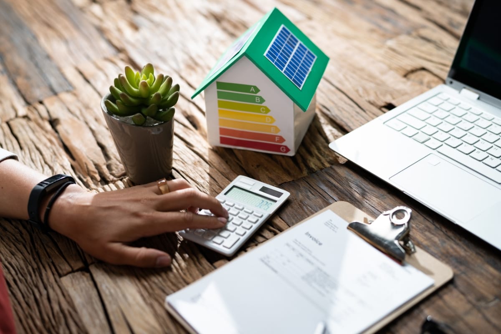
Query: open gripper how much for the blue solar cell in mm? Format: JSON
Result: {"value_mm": 41}
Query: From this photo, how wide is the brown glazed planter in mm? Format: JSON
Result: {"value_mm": 74}
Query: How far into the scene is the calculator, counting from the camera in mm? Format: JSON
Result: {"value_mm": 719}
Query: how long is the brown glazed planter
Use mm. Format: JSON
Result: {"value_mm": 107}
